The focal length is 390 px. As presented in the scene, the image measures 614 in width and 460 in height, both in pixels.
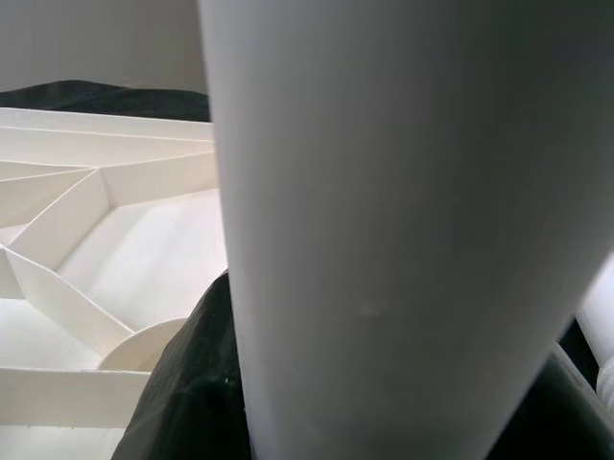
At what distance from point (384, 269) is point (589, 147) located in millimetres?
27

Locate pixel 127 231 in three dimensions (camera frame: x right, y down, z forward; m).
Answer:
(-0.139, 0.005, 0.302)

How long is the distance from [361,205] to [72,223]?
0.956 feet

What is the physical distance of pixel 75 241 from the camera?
0.922 ft

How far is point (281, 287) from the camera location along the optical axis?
0.171 feet

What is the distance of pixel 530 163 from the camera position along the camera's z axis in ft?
0.140

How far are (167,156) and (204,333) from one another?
32.6cm

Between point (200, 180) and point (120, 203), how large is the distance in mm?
69

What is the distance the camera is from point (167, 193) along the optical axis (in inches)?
13.44

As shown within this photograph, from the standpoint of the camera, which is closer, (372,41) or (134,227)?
(372,41)

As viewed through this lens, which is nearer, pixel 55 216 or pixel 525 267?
pixel 525 267

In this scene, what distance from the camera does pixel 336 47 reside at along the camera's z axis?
0.123 feet

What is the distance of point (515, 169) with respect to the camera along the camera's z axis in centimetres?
4.3

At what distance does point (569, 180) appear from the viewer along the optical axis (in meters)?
0.046

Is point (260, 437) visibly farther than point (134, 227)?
No

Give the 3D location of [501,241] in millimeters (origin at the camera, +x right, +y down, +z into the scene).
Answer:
(24, 2, 47)

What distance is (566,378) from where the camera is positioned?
0.062 metres

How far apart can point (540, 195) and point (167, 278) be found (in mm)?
250

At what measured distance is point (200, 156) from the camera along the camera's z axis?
0.341 metres

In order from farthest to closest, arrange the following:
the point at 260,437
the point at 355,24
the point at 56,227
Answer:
the point at 56,227 → the point at 260,437 → the point at 355,24

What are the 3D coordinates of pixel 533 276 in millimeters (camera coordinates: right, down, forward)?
(31, 7, 52)

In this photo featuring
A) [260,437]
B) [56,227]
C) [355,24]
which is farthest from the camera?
[56,227]
